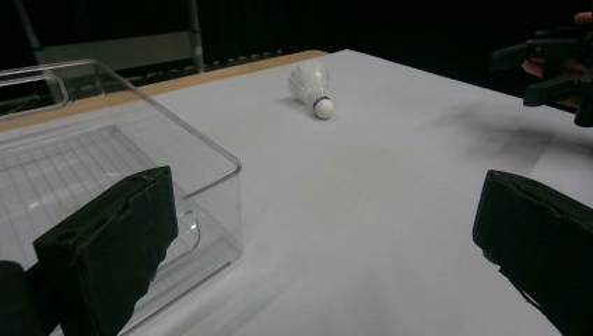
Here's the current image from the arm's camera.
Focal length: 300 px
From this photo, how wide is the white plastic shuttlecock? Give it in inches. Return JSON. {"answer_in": 2.0}
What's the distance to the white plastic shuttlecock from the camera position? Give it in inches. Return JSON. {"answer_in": 16.2}
